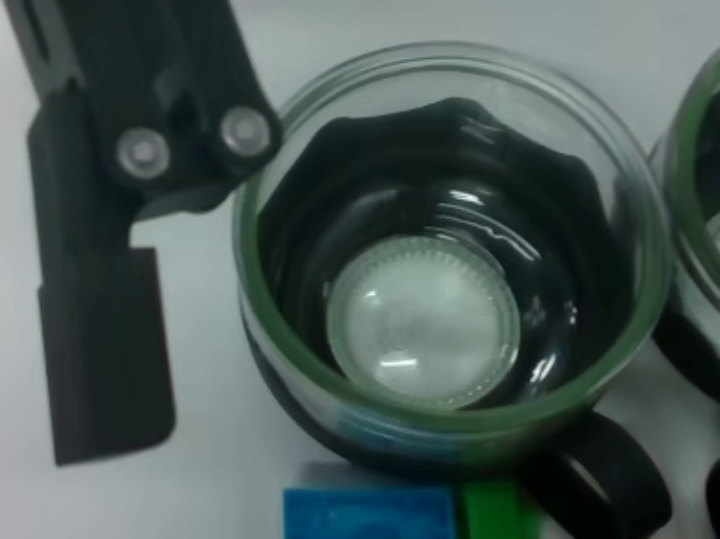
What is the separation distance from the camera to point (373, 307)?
24.5 centimetres

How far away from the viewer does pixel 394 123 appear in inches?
8.91

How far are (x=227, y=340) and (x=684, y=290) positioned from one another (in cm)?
9.2

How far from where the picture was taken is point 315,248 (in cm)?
23.6

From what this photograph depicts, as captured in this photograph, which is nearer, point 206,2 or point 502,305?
point 206,2

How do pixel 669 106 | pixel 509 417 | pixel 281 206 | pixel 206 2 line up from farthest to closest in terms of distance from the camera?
1. pixel 669 106
2. pixel 281 206
3. pixel 509 417
4. pixel 206 2

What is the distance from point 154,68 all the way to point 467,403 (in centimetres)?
13.9

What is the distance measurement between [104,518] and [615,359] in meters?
0.103

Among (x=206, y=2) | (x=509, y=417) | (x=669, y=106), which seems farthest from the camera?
(x=669, y=106)

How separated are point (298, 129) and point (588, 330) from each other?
6.6cm

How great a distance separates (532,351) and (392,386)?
3.0 cm

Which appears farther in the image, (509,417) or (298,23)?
(298,23)

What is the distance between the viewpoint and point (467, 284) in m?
0.248

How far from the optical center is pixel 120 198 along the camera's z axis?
11.5cm

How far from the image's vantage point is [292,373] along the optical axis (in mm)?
193

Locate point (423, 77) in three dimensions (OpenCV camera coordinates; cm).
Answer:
(1.2, -3.6, 21.8)

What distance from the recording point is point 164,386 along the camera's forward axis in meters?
0.119

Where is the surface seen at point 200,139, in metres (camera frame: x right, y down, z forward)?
(-0.015, -0.013, 0.113)

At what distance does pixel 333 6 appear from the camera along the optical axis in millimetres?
277

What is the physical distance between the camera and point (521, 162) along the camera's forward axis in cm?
22.9

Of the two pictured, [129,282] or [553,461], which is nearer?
[129,282]

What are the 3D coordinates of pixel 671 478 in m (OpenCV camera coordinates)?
(0.062, 0.042, 0.232)

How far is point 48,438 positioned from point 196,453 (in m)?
0.029
